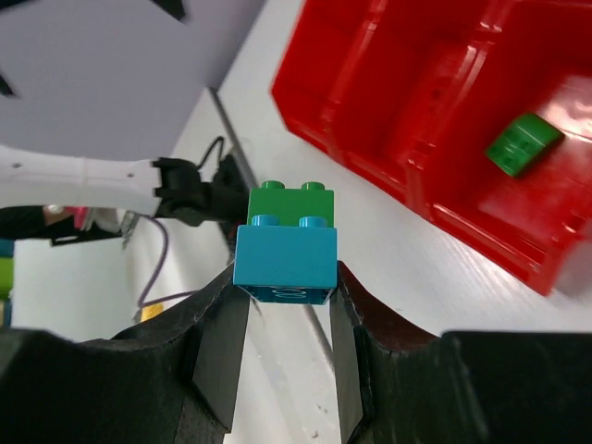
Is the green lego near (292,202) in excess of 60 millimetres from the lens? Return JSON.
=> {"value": true}
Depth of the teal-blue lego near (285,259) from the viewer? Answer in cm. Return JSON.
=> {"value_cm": 11.2}
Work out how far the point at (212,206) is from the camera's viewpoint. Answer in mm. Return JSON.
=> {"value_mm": 557}
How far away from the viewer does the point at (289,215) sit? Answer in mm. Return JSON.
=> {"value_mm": 130}
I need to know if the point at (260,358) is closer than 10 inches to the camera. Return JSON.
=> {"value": false}
